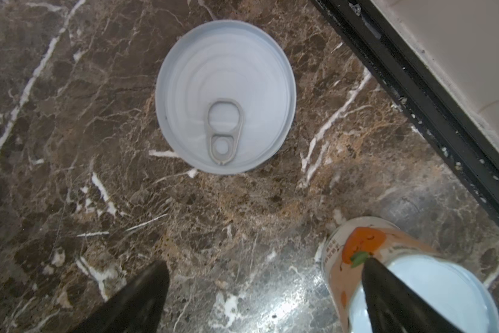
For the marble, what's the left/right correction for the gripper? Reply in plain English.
Compared with the fingertips, the marble sits off to the side by 15.2 centimetres left.
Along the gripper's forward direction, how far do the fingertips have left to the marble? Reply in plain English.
In the gripper's forward direction, the gap from the tips to the marble measures 8.1 centimetres.
